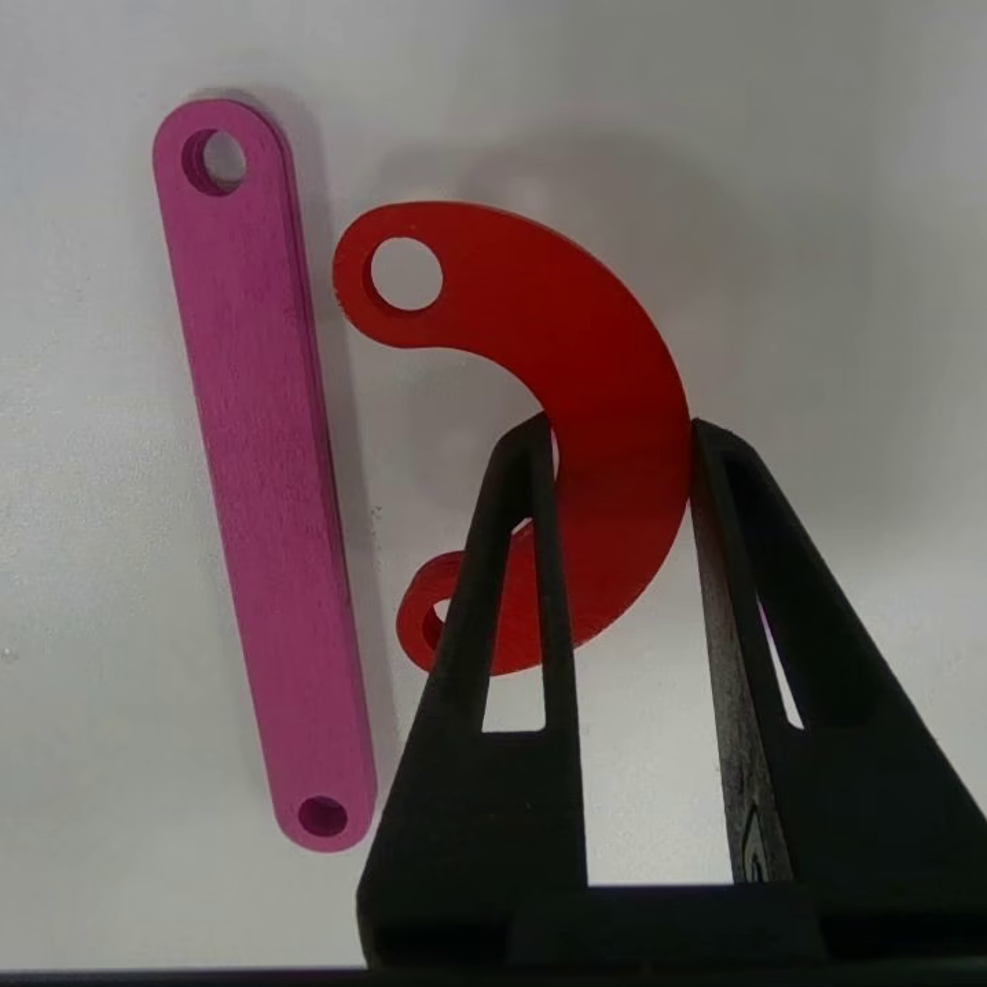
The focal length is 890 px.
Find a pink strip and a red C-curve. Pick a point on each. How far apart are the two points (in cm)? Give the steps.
Pink strip: at (235, 249), depth ≈ 13.1 cm
Red C-curve: at (535, 307), depth ≈ 11.5 cm
Difference in the image plane ≈ 4.6 cm
Depth difference = 13.1 − 11.5 = 1.6 cm
Distance = √(difference in the image plane² + depth difference²) = √(4.6² + 1.6²) = 4.9 cm
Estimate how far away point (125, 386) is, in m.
0.143
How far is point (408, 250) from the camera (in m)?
0.135
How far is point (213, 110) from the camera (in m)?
0.124
